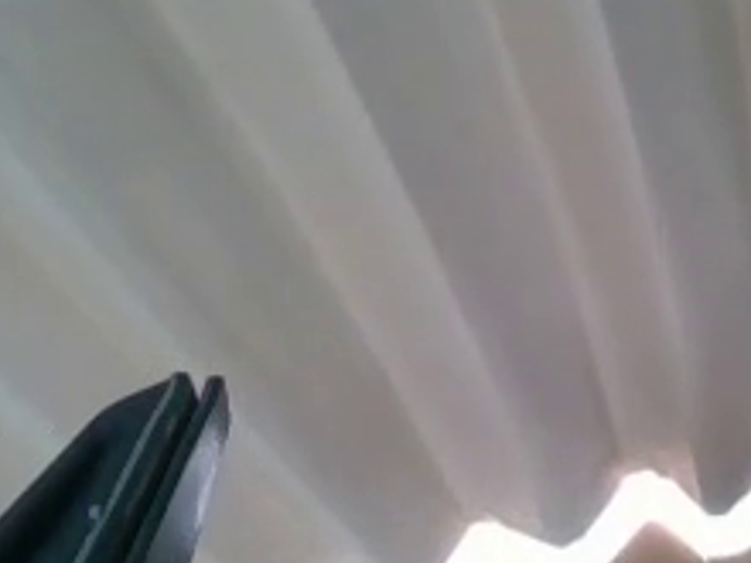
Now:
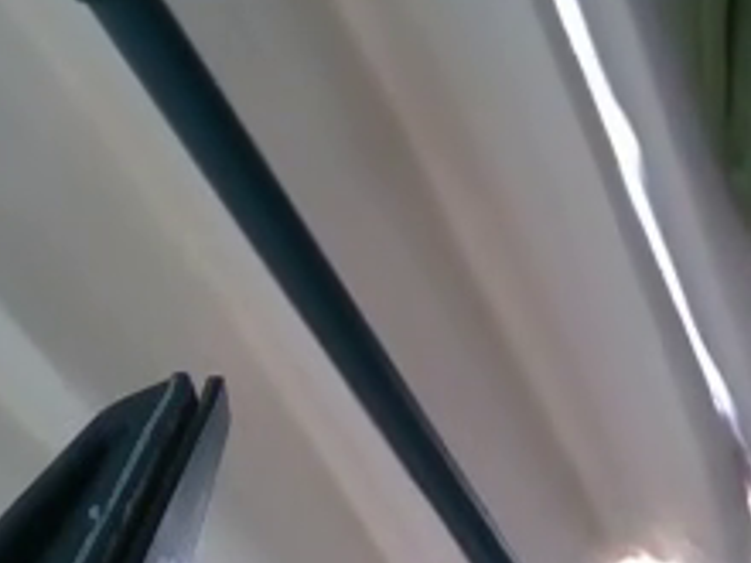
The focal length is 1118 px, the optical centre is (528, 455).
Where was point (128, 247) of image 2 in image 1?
[491, 122]
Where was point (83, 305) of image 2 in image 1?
[450, 173]
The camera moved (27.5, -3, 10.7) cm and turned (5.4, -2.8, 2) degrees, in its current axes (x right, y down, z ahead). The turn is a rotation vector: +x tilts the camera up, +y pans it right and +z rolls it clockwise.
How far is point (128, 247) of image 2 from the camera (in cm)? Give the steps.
Same point in image 1: (491, 122)
Lens distortion: small
Corrected for the turn = (491, 122) rotated by (-5.4, 2.8, -2) degrees = (536, 235)
Disparity in x = 536 − 128 = 408 px
Pixels from centre = 536 − 528 = 8 px
Depth = (focal length × move right − pixels from centre × move ahead) ÷ disparity = (1118 × 27.5 − 8 × 10.7) ÷ 408 = (30745 − 85.6) ÷ 408 = 30659.4 ÷ 408 = 75.1 cm
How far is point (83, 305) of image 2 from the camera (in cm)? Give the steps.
Same point in image 1: (450, 173)
Lens distortion: small
Corrected for the turn = (450, 173) rotated by (-5.4, 2.8, -2) degrees = (498, 285)
Disparity in x = 498 − 83 = 415 px
Pixels from centre = 498 − 528 = -30 px
Depth = (focal length × move right − pixels from centre × move ahead) ÷ disparity = (1118 × 27.5 − (-30) × 10.7) ÷ 415 = (30745 − (-321)) ÷ 415 = 31066 ÷ 415 = 74.9 cm
